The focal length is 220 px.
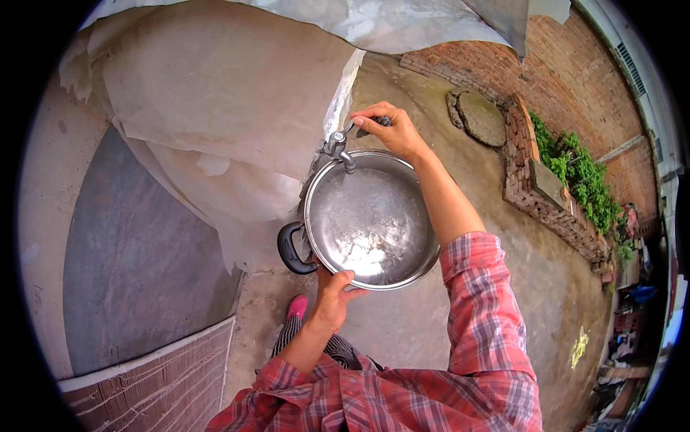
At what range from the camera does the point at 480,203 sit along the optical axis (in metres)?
1.81

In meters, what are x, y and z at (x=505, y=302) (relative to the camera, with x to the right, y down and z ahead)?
(0.169, 0.088, 0.201)

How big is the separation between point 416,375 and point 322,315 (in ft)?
0.55

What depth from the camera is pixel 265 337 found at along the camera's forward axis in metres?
1.21

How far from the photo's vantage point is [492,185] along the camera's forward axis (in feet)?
6.22

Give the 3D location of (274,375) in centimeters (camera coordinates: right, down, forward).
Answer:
(-13.3, 24.3, 28.0)

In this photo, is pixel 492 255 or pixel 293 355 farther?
pixel 293 355

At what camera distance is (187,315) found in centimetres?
54.1

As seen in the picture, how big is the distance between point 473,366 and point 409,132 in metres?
0.32

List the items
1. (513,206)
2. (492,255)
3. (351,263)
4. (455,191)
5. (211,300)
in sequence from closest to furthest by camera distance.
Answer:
1. (492,255)
2. (455,191)
3. (351,263)
4. (211,300)
5. (513,206)

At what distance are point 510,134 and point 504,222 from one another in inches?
41.82

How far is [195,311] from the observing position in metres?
0.60

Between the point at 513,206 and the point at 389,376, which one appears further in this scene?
the point at 513,206

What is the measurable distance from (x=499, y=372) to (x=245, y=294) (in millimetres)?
1363

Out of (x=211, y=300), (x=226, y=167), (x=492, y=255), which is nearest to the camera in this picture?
(x=226, y=167)

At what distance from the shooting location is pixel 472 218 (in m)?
0.27

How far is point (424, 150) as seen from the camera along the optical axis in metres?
0.31

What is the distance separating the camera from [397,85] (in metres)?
1.94

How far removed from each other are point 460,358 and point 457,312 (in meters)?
0.07

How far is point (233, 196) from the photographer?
0.26 metres

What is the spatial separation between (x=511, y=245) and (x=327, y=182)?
2.07 m

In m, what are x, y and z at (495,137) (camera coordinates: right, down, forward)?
(1.535, -0.967, 1.962)

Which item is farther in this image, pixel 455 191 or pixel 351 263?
pixel 351 263
